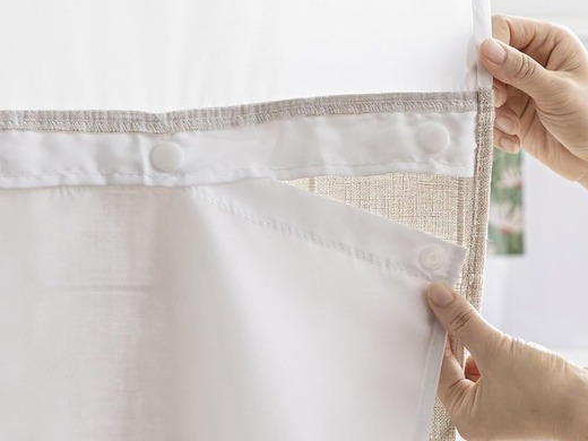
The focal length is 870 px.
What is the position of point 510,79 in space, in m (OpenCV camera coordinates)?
(0.20, -0.13, 0.79)

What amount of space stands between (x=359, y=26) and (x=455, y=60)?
0.29 ft

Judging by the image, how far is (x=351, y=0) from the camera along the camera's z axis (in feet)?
2.48

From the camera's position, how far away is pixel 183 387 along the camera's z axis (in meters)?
0.72

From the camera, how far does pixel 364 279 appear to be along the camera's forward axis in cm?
75

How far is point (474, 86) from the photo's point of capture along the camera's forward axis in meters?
0.76

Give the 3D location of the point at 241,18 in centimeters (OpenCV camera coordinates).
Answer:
(-4, -17, 74)

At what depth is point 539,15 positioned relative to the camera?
6.88ft

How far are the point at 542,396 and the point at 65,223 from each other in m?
0.45

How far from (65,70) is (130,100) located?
56 millimetres

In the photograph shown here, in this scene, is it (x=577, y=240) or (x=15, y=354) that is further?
(x=577, y=240)

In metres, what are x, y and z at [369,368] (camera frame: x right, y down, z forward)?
(0.06, 0.13, 0.74)

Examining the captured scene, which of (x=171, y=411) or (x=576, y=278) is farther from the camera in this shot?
(x=576, y=278)

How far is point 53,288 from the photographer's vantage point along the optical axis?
0.70 m

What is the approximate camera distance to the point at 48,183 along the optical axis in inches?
27.7

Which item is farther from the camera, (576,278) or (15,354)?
(576,278)

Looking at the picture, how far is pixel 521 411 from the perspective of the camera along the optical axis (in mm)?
789

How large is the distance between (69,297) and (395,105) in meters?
0.32

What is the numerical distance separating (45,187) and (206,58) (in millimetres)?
168

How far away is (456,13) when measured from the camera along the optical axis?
765mm

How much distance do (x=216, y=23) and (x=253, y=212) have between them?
0.16m
